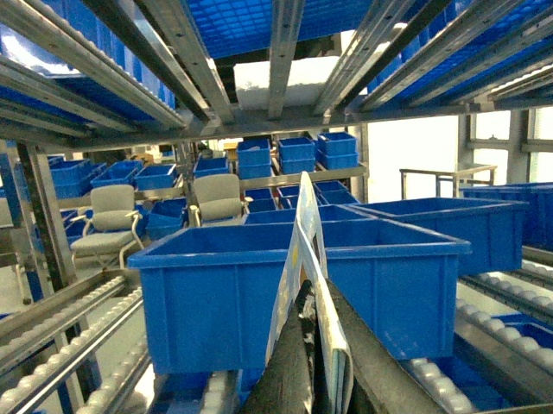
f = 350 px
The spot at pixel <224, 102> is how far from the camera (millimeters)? Roughly 888 mm.
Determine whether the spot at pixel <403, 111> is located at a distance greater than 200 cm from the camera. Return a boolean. False
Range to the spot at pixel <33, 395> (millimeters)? Roughly 545 mm.
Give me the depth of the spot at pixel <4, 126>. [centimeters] Roughly 82.8 cm.
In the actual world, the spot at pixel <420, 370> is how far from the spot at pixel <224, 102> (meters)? Roughly 0.734 m.
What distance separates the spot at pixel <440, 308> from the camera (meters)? Roughly 0.499 m.
